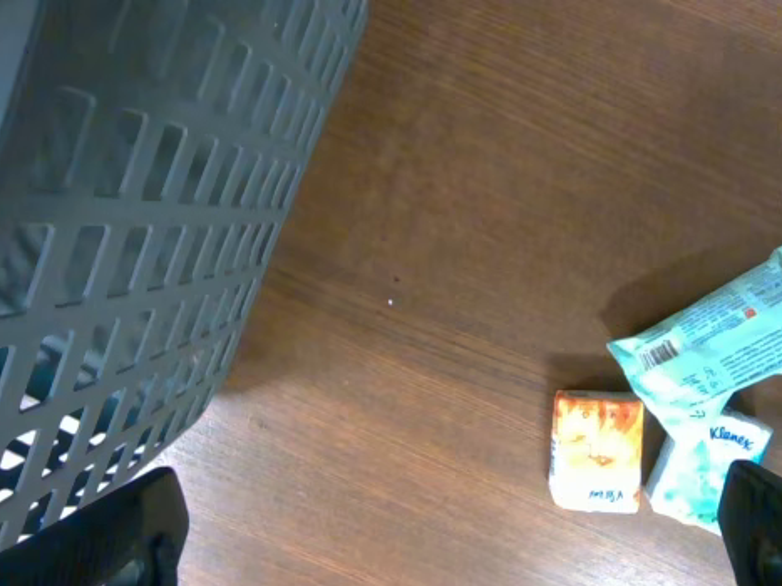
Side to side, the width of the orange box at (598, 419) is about 2 in.
